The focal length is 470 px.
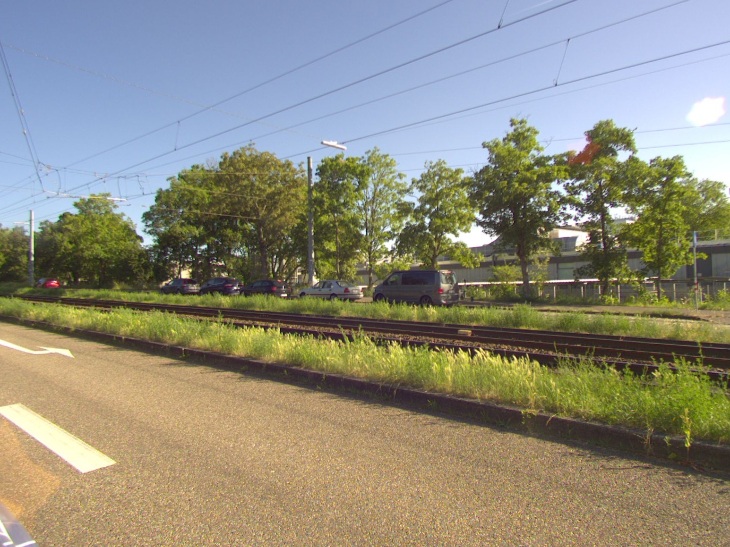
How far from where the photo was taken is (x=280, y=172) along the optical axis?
38.1 m

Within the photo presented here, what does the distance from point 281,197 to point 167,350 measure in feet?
108

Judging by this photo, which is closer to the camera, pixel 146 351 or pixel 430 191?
pixel 146 351

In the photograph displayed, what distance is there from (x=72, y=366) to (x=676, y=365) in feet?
32.8

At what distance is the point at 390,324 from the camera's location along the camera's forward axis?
46.8 feet

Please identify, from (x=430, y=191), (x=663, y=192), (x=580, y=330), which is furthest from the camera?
(x=430, y=191)

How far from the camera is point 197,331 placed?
9.72m

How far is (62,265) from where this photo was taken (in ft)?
239

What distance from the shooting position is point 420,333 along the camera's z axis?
13206 millimetres

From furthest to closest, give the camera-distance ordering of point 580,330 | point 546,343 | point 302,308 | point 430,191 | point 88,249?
point 88,249 > point 430,191 > point 302,308 > point 580,330 > point 546,343

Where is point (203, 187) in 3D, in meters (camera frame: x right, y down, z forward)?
(-16.93, -8.84, 49.33)

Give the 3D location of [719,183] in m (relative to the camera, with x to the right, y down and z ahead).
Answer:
(60.06, -14.85, 80.19)

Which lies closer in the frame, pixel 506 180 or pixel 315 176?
pixel 506 180

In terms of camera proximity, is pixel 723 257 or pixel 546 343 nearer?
pixel 546 343

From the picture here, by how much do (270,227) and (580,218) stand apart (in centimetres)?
2613

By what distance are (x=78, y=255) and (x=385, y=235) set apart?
2142 inches

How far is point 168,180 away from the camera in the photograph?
4554cm

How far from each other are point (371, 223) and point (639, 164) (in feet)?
68.2

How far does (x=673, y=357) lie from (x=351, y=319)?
9.93m

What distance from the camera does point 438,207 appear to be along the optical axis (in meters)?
34.5

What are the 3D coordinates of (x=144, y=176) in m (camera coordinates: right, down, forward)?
(-13.50, -5.79, 28.66)

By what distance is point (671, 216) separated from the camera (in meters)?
23.8

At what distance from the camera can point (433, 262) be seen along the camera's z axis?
35.2 m
